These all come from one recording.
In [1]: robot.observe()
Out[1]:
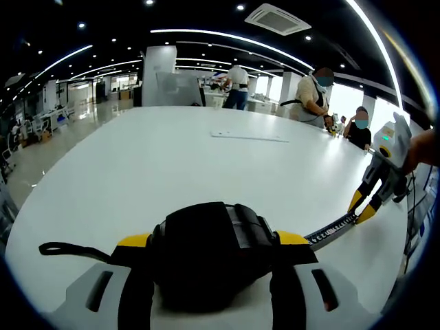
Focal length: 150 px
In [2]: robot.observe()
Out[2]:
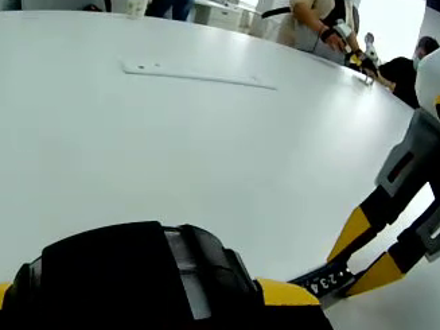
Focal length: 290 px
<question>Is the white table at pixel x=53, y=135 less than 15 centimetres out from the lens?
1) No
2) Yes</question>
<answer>1</answer>
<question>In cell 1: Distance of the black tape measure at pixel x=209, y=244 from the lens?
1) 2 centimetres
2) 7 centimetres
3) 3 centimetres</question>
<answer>2</answer>
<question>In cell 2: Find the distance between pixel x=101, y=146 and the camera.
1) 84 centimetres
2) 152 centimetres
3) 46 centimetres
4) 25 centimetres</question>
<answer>4</answer>
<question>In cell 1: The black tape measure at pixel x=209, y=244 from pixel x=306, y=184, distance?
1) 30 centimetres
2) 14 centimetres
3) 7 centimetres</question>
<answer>1</answer>
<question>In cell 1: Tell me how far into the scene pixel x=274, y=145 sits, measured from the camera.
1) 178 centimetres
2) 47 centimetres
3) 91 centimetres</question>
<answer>2</answer>
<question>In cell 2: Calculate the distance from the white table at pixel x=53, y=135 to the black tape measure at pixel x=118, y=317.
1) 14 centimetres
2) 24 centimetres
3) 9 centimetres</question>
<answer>2</answer>
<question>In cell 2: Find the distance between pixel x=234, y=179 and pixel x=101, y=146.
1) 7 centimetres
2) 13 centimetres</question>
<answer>2</answer>
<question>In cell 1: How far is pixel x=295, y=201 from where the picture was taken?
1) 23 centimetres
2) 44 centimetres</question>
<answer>1</answer>
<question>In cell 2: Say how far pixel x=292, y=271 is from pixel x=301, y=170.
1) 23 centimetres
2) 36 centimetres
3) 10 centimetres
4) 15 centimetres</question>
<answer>4</answer>
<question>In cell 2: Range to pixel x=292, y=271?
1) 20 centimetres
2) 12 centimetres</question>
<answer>1</answer>
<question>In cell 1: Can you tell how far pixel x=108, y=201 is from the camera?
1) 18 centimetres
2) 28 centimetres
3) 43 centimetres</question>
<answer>1</answer>
